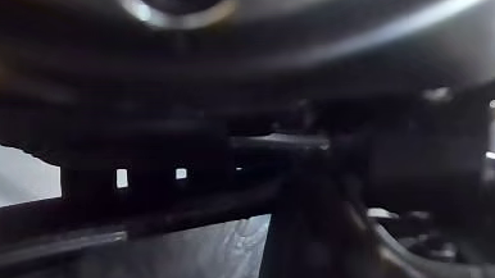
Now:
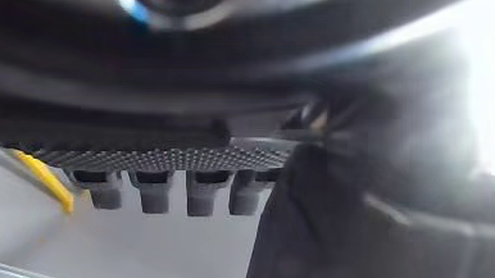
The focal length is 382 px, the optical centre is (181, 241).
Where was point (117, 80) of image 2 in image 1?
on the gripper
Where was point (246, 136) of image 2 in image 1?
on the gripper
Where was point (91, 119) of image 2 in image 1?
on the gripper
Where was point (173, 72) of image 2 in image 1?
on the gripper
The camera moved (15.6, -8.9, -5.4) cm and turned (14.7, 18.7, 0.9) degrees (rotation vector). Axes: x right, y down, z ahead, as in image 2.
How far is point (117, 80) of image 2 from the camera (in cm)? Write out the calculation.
In image 1: it moves with the camera, so can't triangulate
Depth ≈ 5.1 cm
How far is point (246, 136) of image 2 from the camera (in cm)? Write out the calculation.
In image 1: it moves with the camera, so can't triangulate
Depth ≈ 5.9 cm
